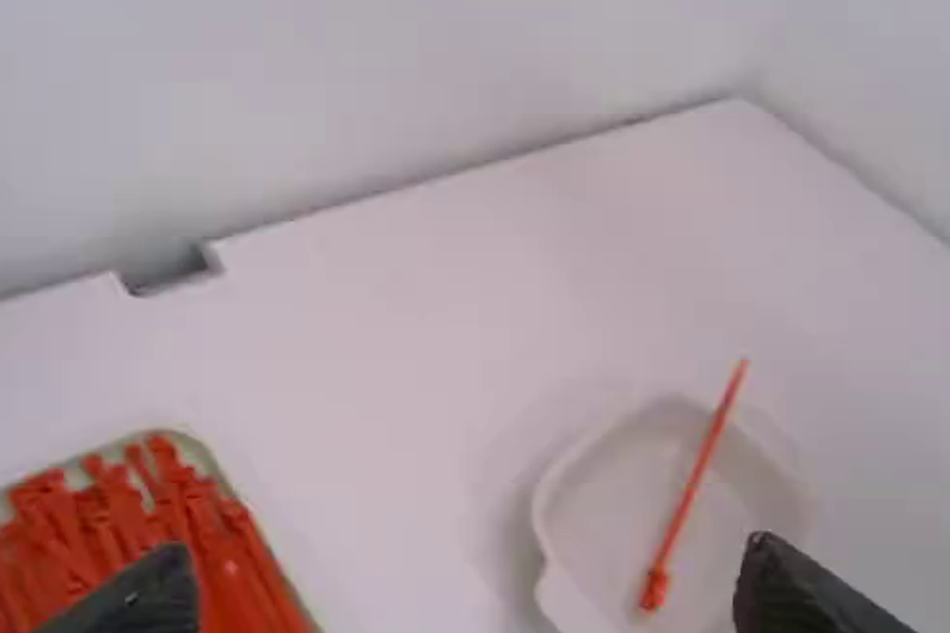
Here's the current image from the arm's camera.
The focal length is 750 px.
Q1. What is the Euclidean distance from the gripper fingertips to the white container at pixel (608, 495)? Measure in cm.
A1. Roughly 41.3cm.

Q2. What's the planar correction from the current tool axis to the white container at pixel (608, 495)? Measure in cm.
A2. 9.3cm to the right, then 25.2cm down.

